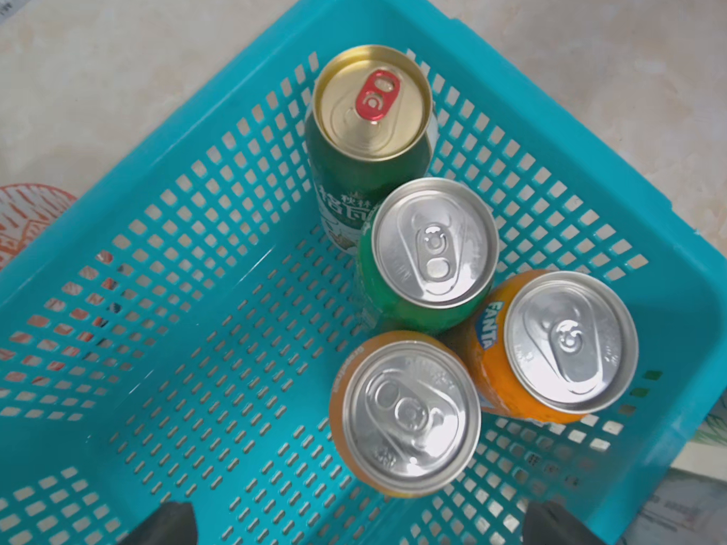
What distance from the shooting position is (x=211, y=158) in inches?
8.05

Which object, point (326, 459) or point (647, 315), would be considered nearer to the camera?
point (647, 315)

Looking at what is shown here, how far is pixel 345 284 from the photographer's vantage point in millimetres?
261

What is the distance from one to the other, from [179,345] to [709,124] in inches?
17.53

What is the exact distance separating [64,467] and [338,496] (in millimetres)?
173

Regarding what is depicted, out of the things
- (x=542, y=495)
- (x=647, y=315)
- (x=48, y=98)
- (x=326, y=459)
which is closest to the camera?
(x=542, y=495)

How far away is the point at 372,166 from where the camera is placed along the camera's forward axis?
15.9 cm

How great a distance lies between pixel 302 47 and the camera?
7.74 inches

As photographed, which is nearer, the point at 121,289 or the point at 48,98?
the point at 121,289

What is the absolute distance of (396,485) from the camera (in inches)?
4.98

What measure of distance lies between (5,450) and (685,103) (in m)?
0.528

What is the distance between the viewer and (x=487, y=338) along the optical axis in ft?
0.489

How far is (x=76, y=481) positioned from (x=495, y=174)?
1.004ft

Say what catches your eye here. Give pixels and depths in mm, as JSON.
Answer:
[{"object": "silver can", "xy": [705, 542], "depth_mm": 120}]

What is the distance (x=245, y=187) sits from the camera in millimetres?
218

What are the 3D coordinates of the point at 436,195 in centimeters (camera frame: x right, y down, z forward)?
(3.0, -3.0, 15.6)

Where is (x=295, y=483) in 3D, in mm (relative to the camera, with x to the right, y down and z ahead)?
(-45, 131, 225)

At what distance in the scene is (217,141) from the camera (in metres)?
0.187
